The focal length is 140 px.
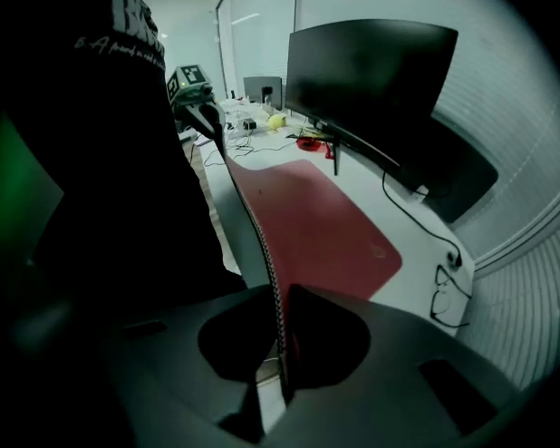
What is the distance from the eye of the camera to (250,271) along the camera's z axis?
0.265m

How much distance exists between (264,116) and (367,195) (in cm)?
71.4

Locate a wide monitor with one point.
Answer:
(365,80)

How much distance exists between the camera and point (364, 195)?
0.366m

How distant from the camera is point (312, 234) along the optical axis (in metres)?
0.307

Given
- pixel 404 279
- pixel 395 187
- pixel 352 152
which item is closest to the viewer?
pixel 404 279

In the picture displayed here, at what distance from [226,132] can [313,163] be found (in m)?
0.467

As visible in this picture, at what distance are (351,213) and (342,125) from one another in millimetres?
284

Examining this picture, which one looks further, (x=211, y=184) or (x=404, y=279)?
(x=211, y=184)

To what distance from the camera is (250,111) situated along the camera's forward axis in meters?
0.713

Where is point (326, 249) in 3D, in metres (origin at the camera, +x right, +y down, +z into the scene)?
(0.101, 0.057, 0.284)

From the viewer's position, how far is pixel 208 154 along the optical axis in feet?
1.679

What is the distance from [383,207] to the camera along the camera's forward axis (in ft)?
1.119

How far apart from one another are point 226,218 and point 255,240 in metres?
0.105

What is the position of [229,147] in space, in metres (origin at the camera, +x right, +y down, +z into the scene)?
(-0.223, -0.335, 0.534)

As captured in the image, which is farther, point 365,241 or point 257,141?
point 257,141

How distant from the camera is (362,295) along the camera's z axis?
0.755 ft

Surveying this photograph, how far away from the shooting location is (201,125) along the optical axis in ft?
0.771
